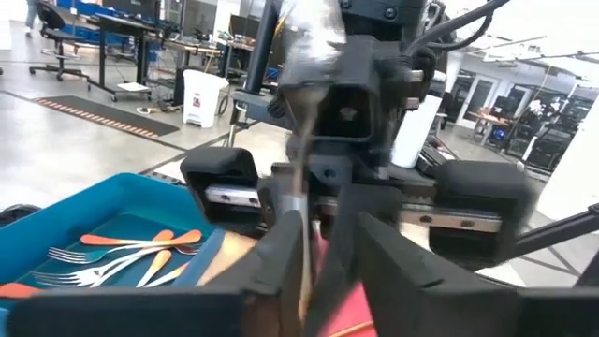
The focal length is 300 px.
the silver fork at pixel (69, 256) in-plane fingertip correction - 12 in left, then 7 in down
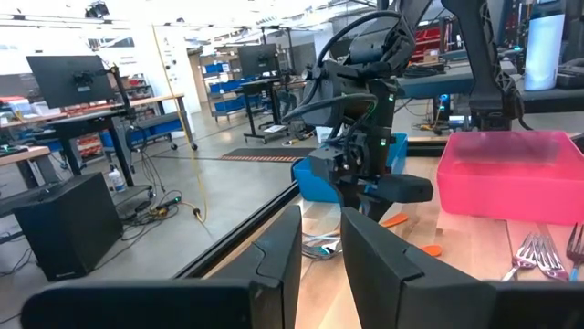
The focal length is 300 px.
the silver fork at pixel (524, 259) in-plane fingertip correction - 10 in right, then 6 in down
